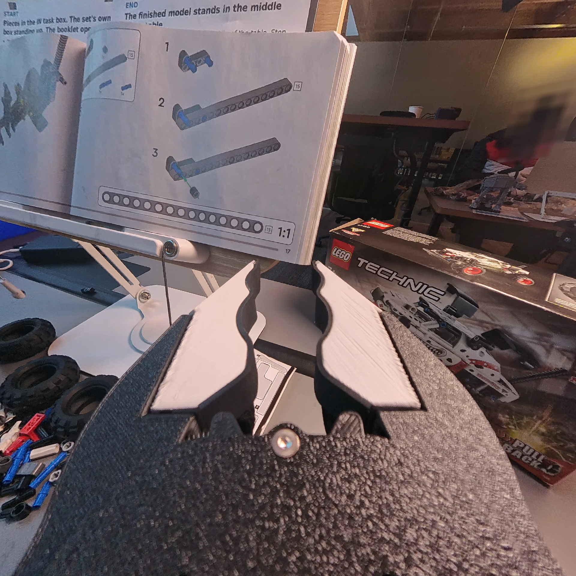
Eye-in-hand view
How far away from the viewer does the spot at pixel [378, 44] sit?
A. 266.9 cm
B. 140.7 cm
A.
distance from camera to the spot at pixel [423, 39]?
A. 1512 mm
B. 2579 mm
B.
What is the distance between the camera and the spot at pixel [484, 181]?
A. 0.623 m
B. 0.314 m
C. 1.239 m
C.
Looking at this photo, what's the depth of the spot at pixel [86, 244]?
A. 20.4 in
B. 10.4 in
B.
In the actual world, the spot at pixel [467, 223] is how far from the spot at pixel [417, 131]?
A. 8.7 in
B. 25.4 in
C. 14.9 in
B.
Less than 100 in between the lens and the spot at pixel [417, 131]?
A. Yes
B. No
A.
